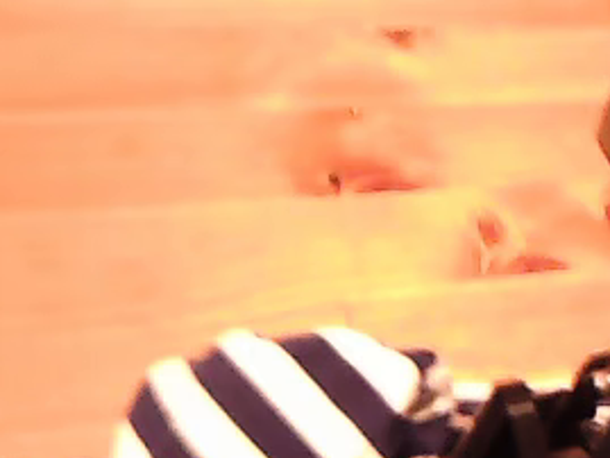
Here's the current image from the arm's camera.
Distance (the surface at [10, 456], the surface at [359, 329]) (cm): 13.5
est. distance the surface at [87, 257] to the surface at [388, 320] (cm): 11.7
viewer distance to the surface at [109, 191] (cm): 42.2
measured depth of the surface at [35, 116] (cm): 43.8
